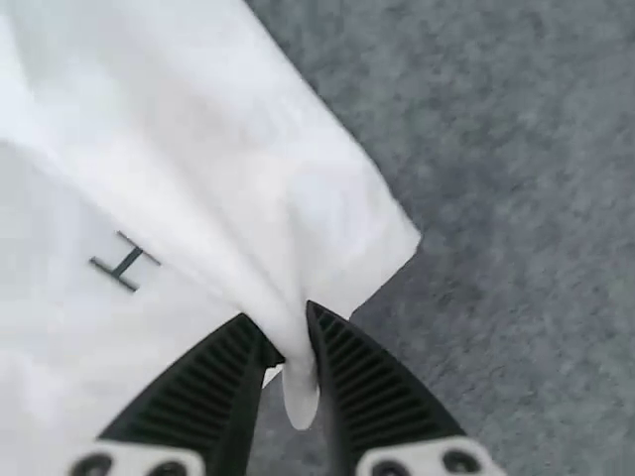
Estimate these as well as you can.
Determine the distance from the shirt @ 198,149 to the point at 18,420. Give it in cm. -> 10.9 cm
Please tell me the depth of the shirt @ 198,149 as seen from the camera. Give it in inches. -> 6.1 in
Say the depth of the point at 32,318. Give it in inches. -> 5.9 in
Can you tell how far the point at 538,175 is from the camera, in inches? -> 8.5 in
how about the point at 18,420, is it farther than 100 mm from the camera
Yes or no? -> yes
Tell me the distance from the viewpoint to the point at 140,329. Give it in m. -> 0.160 m
